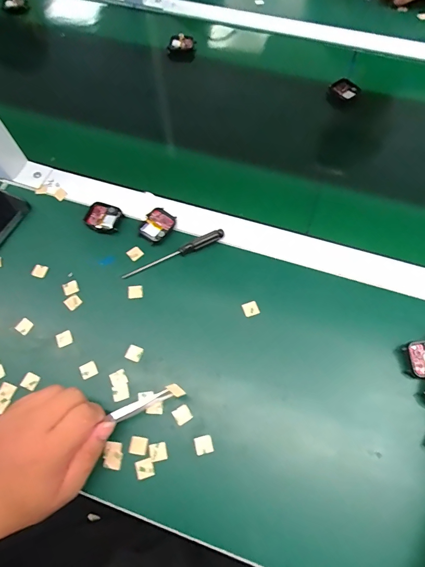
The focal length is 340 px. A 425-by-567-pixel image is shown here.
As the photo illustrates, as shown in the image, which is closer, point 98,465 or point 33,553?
point 98,465

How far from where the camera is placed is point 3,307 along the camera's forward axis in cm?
39.8

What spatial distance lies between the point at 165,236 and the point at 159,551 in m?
0.376

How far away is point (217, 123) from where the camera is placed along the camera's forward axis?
98.7cm

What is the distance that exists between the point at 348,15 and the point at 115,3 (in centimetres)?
44.9

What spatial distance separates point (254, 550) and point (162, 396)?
0.163 metres

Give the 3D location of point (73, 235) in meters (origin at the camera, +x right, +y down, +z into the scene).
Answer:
(-0.177, -0.061, 0.429)

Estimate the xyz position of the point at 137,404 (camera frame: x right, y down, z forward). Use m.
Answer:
(-0.072, 0.116, 0.322)

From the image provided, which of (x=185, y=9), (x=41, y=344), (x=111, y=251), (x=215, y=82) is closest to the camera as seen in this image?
(x=41, y=344)

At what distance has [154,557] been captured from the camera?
0.383 m

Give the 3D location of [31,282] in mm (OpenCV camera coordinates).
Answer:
(-220, -2, 408)

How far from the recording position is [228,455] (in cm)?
33.6

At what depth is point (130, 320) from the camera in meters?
0.386

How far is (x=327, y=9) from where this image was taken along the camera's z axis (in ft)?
2.170

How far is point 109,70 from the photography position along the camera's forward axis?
885 millimetres

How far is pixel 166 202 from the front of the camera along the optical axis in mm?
443

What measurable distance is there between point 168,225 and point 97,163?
2.020 ft

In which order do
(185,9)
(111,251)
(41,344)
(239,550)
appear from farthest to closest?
(185,9)
(111,251)
(41,344)
(239,550)

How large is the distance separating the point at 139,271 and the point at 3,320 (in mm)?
164

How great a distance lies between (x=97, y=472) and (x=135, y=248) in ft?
0.803

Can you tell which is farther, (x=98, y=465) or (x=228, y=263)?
(x=228, y=263)

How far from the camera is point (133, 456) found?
32.8cm

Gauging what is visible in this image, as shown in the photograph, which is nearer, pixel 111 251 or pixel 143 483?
pixel 143 483
